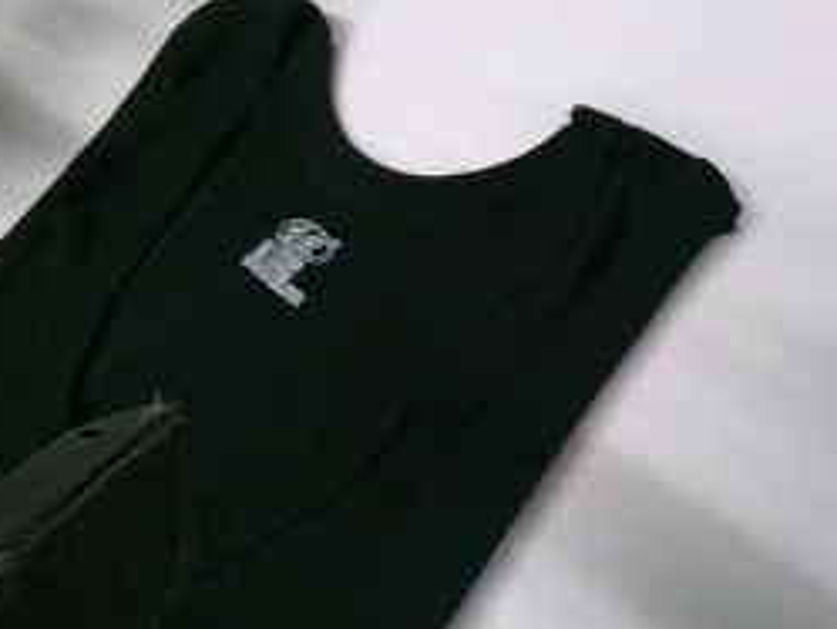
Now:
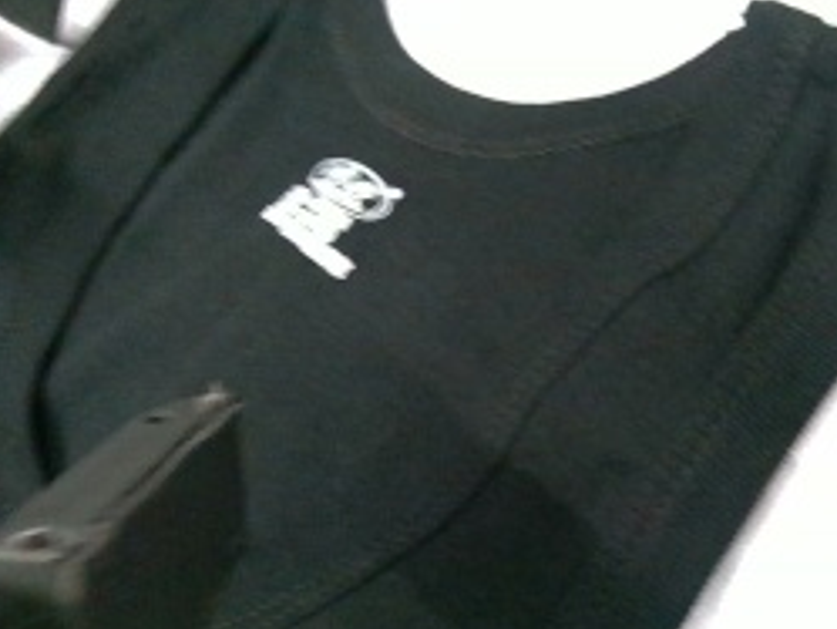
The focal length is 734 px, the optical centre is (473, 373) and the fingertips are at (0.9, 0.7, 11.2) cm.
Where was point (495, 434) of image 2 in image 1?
[397, 409]
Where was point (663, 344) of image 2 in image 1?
[503, 344]
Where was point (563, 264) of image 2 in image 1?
[446, 292]
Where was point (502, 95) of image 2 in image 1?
[413, 170]
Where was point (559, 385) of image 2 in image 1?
[436, 373]
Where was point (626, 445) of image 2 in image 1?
[478, 411]
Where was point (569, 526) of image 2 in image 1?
[443, 465]
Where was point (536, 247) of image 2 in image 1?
[429, 280]
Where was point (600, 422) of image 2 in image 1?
[461, 396]
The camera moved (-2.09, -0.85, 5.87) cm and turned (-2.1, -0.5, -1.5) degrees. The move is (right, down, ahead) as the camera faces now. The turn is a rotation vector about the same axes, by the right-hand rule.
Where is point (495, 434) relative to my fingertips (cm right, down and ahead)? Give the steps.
Match in image 1: (397, 409)
Lens distortion: small
With the camera's turn undone = (397, 409) rotated by (2.1, 0.5, 1.5) degrees = (403, 380)
Disparity in x = 403 − 495 = -92 px
Pixels from centre = 403 − 473 = -70 px
Depth = (focal length × move right − pixels from centre × move ahead) ÷ disparity = (734 × (-2.09) − (-70) × 5.87) ÷ (-92) = (-1534.06 − (-410.9)) ÷ (-92) = -1123.16 ÷ (-92) = 12.2 cm
Right of the camera = (x − centre x) × depth ÷ focal length = (495 − 473) × 12.2 ÷ 734 = 0.4 cm
Down from the camera = (y − centre y) × depth ÷ focal length = (434 − 373) × 12.2 ÷ 734 = 1.0 cm
From the fingertips = (right, down, depth) − fingertips = (0.4, 1.0, 12.2) − (0.9, 0.7, 11.2) = (-0.5, 0.3, 1.0) cm
If I closed now, would that point be between the fingertips? maybe
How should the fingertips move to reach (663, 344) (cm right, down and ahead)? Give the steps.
Match in image 1: (503, 344)
Lens distortion: small
With the camera's turn undone = (503, 344) rotated by (2.1, 0.5, 1.5) degrees = (511, 318)
Disparity in x = 511 − 663 = -152 px
Pixels from centre = 511 − 473 = 38 px
Depth = (focal length × move right − pixels from centre × move ahead) ÷ disparity = (734 × (-2.09) − 38 × 5.87) ÷ (-152) = (-1534.06 − 223.06) ÷ (-152) = -1757.12 ÷ (-152) = 11.6 cm
Right of the camera = (x − centre x) × depth ÷ focal length = (663 − 473) × 11.6 ÷ 734 = 3.0 cm
Down from the camera = (y − centre y) × depth ÷ focal length = (344 − 373) × 11.6 ÷ 734 = -0.5 cm
From the fingertips = (right, down, depth) − fingertips = (3.0, -0.5, 11.6) − (0.9, 0.7, 11.2) = (2.1, -1.2, 0.4) cm
If I closed now, would that point be between the fingertips? maybe
